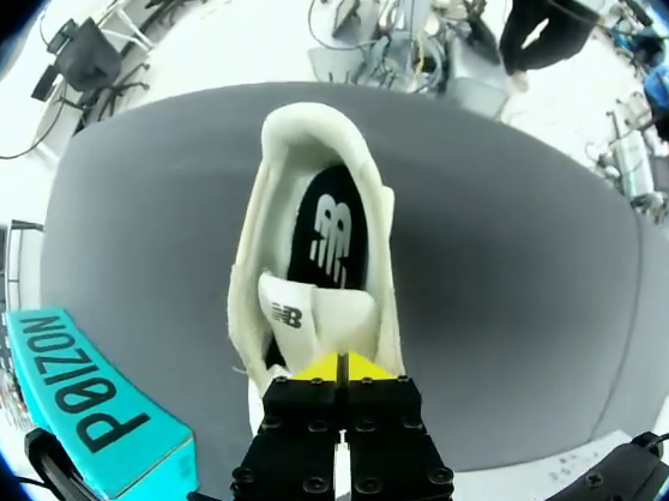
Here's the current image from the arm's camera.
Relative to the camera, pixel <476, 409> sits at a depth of 17.6cm.
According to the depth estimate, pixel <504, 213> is 19.1cm from the camera.
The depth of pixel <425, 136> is 20.6cm.
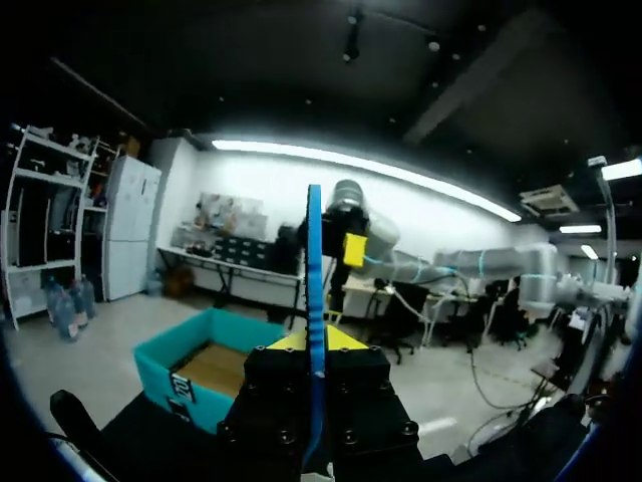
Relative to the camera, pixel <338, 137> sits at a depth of 287.6cm.
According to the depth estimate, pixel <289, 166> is 316.4cm from the camera.
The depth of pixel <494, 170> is 285.5cm.
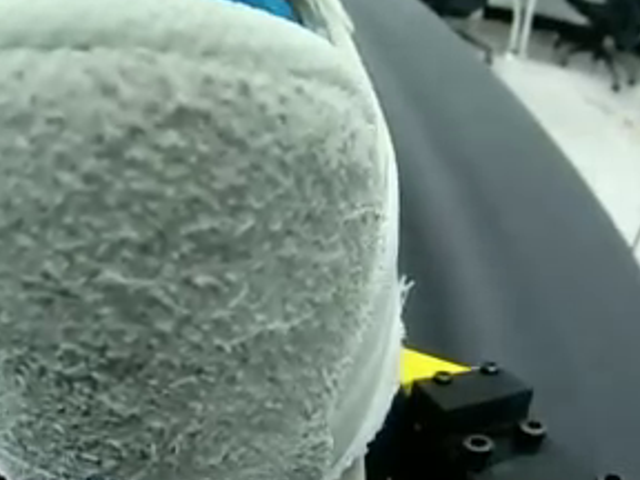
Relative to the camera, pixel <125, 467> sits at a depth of 5.4cm.
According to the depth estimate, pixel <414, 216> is 19.7cm from the camera.
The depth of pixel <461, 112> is 27.4cm.
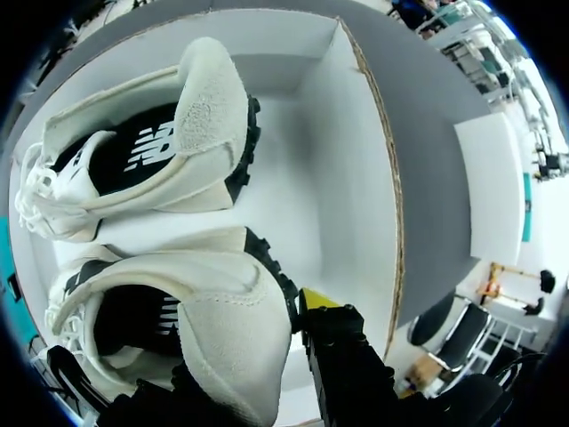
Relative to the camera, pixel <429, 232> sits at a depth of 22.1cm.
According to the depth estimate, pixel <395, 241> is 8.0cm from the camera.
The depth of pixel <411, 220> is 20.8cm.
